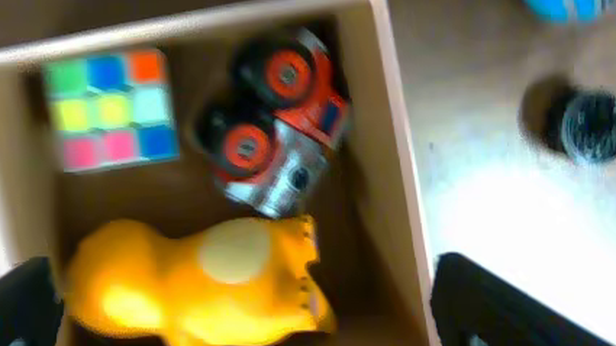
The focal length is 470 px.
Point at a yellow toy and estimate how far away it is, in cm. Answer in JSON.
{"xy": [215, 288], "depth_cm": 23.3}
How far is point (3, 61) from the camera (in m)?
0.192
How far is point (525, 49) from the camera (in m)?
0.329
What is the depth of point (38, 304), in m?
0.087
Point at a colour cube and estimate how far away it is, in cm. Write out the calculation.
Pixel: (109, 99)
Endpoints: (53, 118), (170, 101)
Apparent size = √((170 − 53)² + (118 − 101)²) = 118 px
Physical size ≈ 5.9 cm
Depth = focal length × physical size ÷ apparent size = 470 × 5.9 ÷ 118 = 23.5 cm
